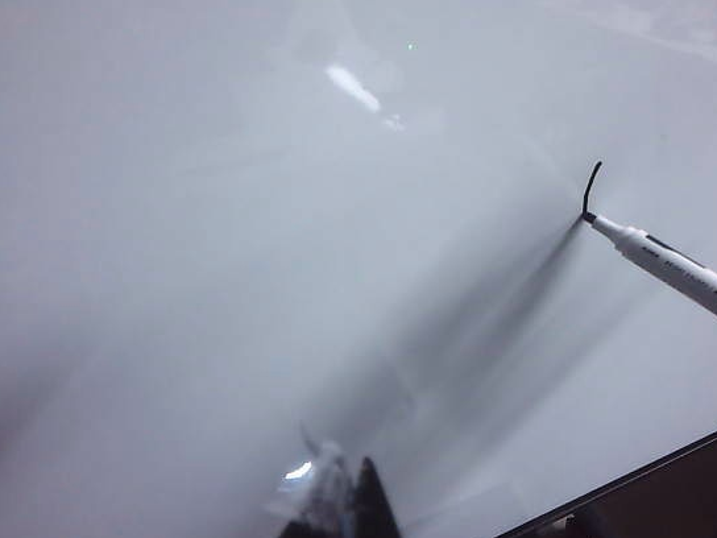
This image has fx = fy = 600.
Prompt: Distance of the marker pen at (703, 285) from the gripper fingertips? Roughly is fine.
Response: around 21 cm

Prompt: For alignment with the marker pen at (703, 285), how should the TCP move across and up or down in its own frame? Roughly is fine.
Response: right 13 cm, down 6 cm

